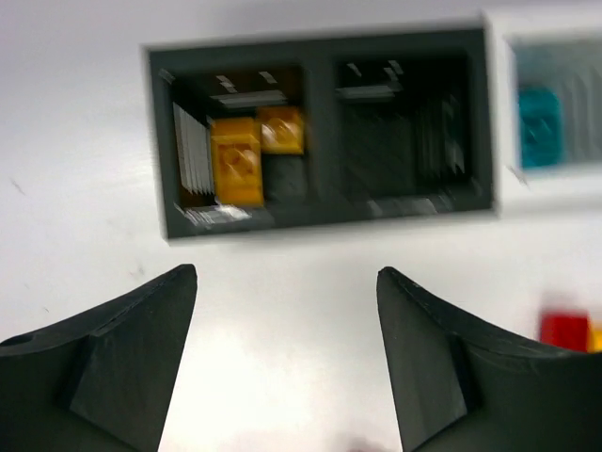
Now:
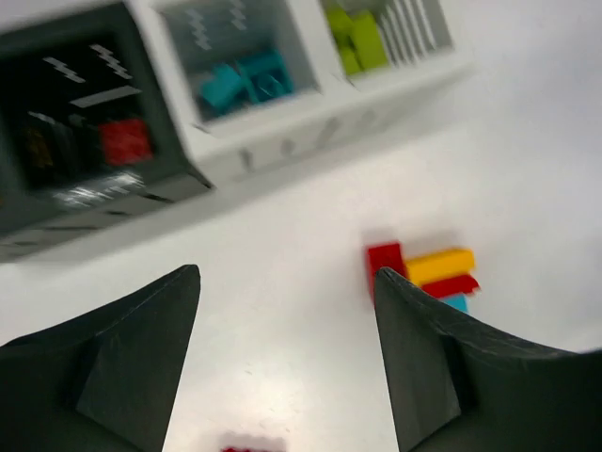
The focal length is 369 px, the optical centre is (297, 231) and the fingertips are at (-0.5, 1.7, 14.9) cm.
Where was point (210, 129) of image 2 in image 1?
[526, 178]
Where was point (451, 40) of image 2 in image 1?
out of view
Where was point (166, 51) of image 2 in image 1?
[506, 85]
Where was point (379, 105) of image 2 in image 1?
out of view
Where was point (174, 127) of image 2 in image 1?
[492, 162]
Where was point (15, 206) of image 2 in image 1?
[331, 204]
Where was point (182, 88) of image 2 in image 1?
[511, 126]
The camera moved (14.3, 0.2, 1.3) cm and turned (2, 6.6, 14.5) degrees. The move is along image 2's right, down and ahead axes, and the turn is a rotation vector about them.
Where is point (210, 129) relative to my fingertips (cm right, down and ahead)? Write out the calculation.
Match in image 1: (526, 178)
Lens distortion: small
With the camera's turn undone = (526, 178) rotated by (-2, -6.6, -14.5) degrees = (453, 147)
Parallax in x = 453 - 210 = 243 px
Pixels from centre = 453 - 297 = 156 px
Depth = (focal length · move right - pixels from centre · move ahead) / parallax = (369 · 14.3 - 156 · 1.3) / 243 = (5276.7 - 202.8) / 243 = 5073.9 / 243 = 20.9 cm
Right of the camera = (x - centre x) · depth / focal length = (210 - 297) · 20.9 / 369 = -4.9 cm
Down from the camera = (y - centre y) · depth / focal length = (129 - 231) · 20.9 / 369 = -5.8 cm
From the fingertips = (right, down, depth) - fingertips = (-4.9, -5.8, 20.9) - (-0.5, 1.7, 14.9) = (-4.4, -7.5, 6.0) cm
Is that point where the fingertips would close? no
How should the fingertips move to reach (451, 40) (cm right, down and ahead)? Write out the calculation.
Match in image 1: out of view, so can't triangulate
Depth ≈ 22.4 cm
Right of the camera ≈ 9.5 cm
Down from the camera ≈ -11.8 cm
From the fingertips = (right, down, depth) - fingertips = (9.5, -11.8, 22.4) - (-0.5, 1.7, 14.9) = (10.0, -13.5, 7.5) cm
Is that point where the fingertips would close? no
